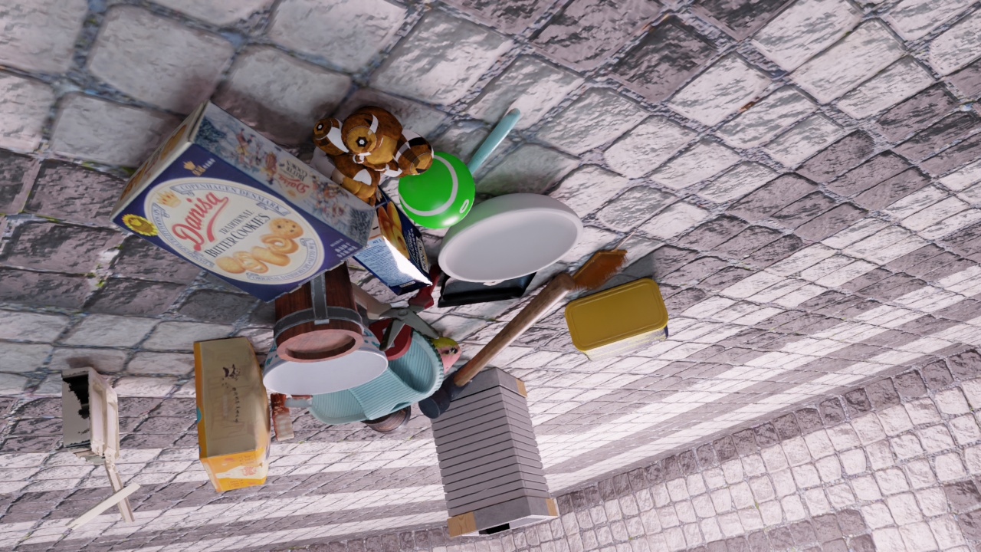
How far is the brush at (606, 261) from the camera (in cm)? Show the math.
Edge pixels: (572, 280), (634, 231)
Physical span parallel to the image plane ≈ 9.9 cm
Apparent span = √((634 − 572)² + (280 − 231)²) = 79 px
Focal length ≈ 700 px
Depth = focal length × physical span ÷ apparent span = 700 × 9.9 ÷ 79 = 87.7 cm
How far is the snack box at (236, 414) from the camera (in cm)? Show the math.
Edge pixels: (228, 337), (238, 488)
Physical span parallel to the image plane ≈ 19.5 cm
Apparent span = √((238 − 228)² + (488 − 337)²) = 151 px
Depth = focal length × physical span ÷ apparent span = 700 × 19.5 ÷ 151 = 90.4 cm
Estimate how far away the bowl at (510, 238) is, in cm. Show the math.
Edge pixels: (438, 259), (582, 222)
Physical span parallel to the image plane ≈ 15.1 cm
Apparent span = √((582 − 438)² + (259 − 222)²) = 149 px
Depth = focal length × physical span ÷ apparent span = 700 × 15.1 ÷ 149 = 70.9 cm
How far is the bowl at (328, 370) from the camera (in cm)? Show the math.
Edge pixels: (262, 378), (385, 355)
Physical span parallel to the image plane ≈ 14.9 cm
Apparent span = √((385 − 262)² + (378 − 355)²) = 125 px
Depth = focal length × physical span ÷ apparent span = 700 × 14.9 ÷ 125 = 83.4 cm
